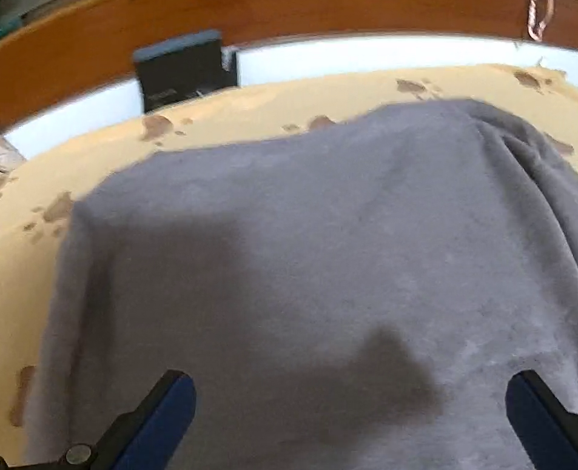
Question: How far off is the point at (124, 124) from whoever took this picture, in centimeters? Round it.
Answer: 39 cm or so.

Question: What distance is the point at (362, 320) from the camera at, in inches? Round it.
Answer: It's 7 in away.

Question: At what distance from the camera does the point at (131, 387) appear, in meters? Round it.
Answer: Estimated at 0.16 m.

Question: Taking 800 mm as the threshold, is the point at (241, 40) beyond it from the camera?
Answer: nope

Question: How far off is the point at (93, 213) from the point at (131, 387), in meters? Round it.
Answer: ~0.12 m

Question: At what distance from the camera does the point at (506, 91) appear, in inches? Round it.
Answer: The depth is 16 in.

